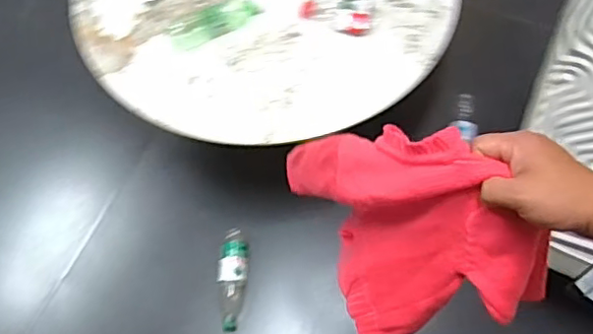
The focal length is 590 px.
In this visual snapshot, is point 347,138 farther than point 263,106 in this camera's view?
No

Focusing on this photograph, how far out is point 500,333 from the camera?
1360mm

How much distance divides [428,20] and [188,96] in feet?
1.713

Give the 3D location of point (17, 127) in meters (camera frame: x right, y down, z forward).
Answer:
(-0.810, -0.116, 1.675)

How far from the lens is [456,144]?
1.656 feet

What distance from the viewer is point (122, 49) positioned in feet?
3.963

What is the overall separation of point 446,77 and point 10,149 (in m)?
1.229

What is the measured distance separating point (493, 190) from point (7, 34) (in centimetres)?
158.7

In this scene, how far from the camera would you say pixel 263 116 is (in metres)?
1.150

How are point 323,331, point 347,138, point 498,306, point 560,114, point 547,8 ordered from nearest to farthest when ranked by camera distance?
point 498,306, point 347,138, point 560,114, point 323,331, point 547,8

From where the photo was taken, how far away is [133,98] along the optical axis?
3.815 feet

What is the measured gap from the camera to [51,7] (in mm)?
1684

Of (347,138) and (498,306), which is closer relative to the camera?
(498,306)

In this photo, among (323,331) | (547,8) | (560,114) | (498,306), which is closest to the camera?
(498,306)

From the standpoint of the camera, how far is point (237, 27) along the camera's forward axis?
1211 mm

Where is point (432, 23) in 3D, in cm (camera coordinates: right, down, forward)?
(28.2, -30.1, 121.2)

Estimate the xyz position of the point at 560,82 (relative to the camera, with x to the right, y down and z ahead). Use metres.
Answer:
(0.498, -0.162, 1.115)

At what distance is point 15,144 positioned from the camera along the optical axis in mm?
1677

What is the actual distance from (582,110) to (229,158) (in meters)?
0.766

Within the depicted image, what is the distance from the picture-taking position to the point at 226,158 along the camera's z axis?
4.661 ft

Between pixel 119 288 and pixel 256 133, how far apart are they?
581 millimetres

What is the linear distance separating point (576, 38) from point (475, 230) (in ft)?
2.664

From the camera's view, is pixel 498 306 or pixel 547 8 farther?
pixel 547 8
